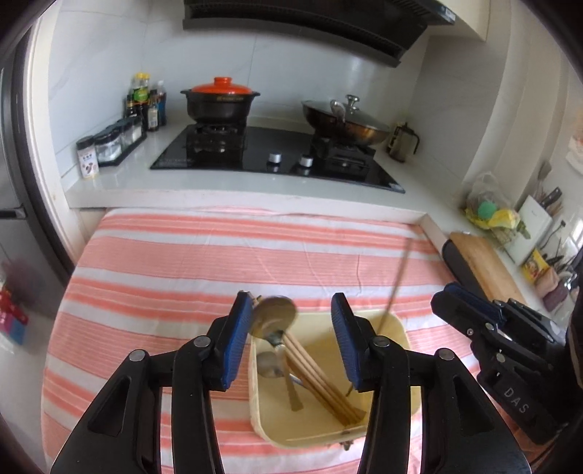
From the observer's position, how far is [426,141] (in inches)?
31.58

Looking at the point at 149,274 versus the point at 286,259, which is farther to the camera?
the point at 286,259

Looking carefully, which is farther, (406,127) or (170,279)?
(406,127)

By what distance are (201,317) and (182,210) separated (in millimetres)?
266

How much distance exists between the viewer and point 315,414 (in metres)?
0.22

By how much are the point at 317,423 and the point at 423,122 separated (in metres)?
1.14

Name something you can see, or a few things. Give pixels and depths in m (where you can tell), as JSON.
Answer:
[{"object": "blurred round metal utensil", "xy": [274, 314]}, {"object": "cream bin", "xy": [395, 328], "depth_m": 0.217}]

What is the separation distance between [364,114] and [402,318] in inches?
25.81

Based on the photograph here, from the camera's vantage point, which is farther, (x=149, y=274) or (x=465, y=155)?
(x=465, y=155)

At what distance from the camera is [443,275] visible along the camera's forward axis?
476 millimetres

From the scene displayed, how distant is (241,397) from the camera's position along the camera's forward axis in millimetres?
231

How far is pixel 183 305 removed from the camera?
30.7cm

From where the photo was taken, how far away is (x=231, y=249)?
414 mm

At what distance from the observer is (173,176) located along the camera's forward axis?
0.47 m

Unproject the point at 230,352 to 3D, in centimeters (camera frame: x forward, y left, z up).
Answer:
(7.9, 2.3, -4.4)

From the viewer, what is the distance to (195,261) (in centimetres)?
37.4

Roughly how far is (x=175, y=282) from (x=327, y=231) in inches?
13.37

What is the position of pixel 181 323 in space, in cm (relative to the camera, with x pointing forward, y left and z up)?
(28.6, 15.8, -12.0)
